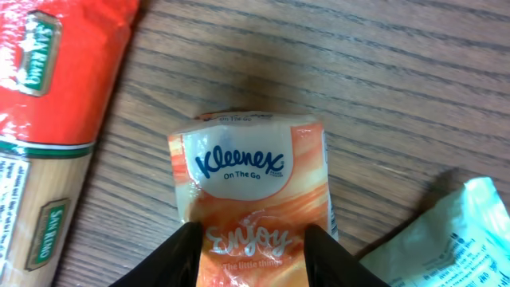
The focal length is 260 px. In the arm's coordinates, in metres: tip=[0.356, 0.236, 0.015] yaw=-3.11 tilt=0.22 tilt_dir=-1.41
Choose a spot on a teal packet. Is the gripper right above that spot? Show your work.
Teal packet: pixel (449, 251)
Where the gripper would land: (252, 237)
Gap right in the picture ≈ 0.068 m
Gap up in the picture ≈ -0.001 m
Picture right, in the arm's axes = (cos(yaw), sin(yaw)) = (cos(-3.11), sin(-3.11)) = (-1.000, -0.032)
Picture up, in the arm's axes = (-sin(yaw), cos(yaw)) = (0.032, -1.000)
Move = gap right * picture right + gap up * picture up = 0.068 * (-1.000, -0.032) + (-0.001) * (0.032, -1.000) = (-0.068, -0.001) m
New position = tip + move = (0.356, 0.236) + (-0.068, -0.001) = (0.288, 0.235) m
Length of the move = sqrt((-0.068)^2 + (-0.001)^2) = 0.068 m
Lined up (within 0.02 m)? 0.068 >= 0.02, so no
